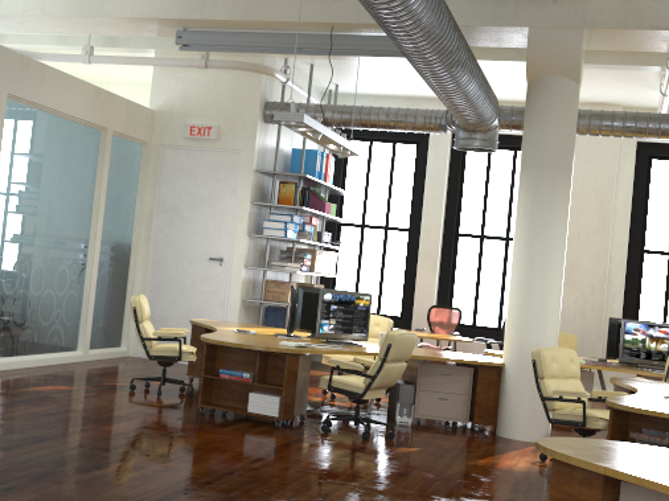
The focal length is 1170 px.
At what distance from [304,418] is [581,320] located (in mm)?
7951

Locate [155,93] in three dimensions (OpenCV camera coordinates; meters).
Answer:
(-2.54, -2.24, 16.48)

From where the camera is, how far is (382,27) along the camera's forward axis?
905 centimetres

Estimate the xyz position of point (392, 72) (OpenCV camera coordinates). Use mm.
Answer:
(802, -2577, 17196)

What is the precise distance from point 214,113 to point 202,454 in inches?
321

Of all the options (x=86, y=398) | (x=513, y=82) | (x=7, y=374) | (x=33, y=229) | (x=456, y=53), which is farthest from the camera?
(x=513, y=82)

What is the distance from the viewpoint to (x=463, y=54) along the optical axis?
421 inches

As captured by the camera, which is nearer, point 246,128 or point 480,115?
point 480,115

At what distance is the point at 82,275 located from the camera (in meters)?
14.8

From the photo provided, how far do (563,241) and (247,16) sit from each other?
408 centimetres

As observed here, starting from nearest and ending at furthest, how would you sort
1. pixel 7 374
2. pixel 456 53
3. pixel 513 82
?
1. pixel 456 53
2. pixel 7 374
3. pixel 513 82

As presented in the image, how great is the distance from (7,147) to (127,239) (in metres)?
3.86

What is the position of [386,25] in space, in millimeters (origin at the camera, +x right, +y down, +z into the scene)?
(378, -1679, 8882)

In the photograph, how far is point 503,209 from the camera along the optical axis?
84.7 feet

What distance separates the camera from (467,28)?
12490mm

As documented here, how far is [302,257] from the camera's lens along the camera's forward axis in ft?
55.9

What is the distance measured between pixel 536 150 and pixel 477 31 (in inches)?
54.3

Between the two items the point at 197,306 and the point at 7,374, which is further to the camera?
the point at 197,306

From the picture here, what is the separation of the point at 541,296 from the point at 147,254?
20.2 ft

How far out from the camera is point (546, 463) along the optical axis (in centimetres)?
1095

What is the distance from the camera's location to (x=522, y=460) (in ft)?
35.8

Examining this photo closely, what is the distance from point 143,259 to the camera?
1642cm

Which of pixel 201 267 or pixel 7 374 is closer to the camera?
pixel 7 374
